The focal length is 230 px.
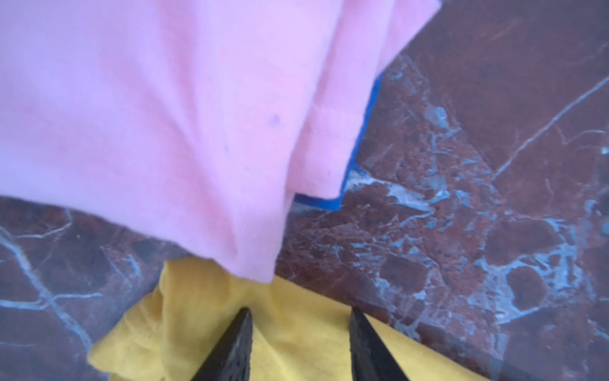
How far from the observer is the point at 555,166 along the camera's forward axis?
99 mm

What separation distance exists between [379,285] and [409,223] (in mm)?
28

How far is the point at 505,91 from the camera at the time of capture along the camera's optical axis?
0.313 ft

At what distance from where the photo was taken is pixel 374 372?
0.215ft

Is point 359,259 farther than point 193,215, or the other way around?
point 359,259

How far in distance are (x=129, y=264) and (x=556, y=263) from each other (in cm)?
18.1

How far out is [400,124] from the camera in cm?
9.5

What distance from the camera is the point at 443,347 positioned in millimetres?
104

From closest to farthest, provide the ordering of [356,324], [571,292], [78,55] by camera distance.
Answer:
[78,55], [356,324], [571,292]

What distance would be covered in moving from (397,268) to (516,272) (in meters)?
0.052

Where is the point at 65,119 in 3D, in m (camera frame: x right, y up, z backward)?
(-0.055, 0.015, -0.052)

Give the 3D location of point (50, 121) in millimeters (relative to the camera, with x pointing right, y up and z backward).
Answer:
(-58, 15, -51)

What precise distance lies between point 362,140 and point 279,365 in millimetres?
95

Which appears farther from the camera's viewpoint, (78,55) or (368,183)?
(368,183)

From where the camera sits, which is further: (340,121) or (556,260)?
(556,260)

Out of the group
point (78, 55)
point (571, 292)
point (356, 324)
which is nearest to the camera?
point (78, 55)

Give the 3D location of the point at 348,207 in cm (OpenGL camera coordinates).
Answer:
(1.8, -0.7, -9.7)

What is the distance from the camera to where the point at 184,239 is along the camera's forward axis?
64 mm

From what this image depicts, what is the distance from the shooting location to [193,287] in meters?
0.092

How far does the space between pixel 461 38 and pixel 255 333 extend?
0.457ft

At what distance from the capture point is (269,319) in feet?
0.316

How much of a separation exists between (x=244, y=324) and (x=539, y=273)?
0.126m

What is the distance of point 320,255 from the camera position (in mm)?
98
